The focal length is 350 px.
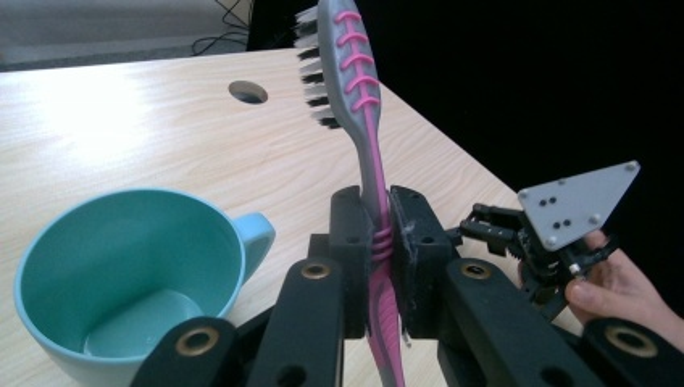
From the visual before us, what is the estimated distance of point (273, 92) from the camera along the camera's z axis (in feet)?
1.519

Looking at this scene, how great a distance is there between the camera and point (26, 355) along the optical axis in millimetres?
196

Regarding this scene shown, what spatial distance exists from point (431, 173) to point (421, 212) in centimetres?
39.8

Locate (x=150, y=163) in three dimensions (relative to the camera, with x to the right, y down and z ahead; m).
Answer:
(-0.173, -0.027, 0.314)

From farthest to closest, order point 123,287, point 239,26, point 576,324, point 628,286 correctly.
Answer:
point 239,26
point 576,324
point 628,286
point 123,287

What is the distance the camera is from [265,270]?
0.287m

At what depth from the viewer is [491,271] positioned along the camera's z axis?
0.071m

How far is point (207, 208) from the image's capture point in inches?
7.40

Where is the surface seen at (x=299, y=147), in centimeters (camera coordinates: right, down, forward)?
(-5.0, -5.4, 40.7)

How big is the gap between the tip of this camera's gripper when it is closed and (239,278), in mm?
84

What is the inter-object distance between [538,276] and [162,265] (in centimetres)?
28.7

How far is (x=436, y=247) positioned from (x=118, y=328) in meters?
0.223

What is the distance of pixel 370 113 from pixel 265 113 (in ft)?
1.189

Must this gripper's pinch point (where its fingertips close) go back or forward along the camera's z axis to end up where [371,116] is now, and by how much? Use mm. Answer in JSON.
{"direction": "back", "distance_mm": 26}

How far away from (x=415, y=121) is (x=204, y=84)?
1.030ft

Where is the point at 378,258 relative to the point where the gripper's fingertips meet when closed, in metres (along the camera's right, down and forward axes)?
(0.000, 0.010, -0.020)

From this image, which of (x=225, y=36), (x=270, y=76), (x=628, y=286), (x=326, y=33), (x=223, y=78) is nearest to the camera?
(x=326, y=33)

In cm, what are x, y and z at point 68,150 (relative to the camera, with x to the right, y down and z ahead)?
(-23.0, -3.6, 29.2)

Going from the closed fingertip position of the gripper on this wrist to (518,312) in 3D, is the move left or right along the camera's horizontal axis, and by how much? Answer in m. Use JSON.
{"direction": "right", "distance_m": 0.021}

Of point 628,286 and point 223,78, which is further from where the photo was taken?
point 223,78

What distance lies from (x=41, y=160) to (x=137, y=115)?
9.5 cm

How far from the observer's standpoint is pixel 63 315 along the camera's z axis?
0.561 feet

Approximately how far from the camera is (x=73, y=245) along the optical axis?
164 millimetres

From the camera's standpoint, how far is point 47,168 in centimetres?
27.4

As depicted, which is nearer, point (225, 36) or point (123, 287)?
point (123, 287)

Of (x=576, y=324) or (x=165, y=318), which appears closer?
(x=165, y=318)

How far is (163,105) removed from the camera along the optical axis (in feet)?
1.215
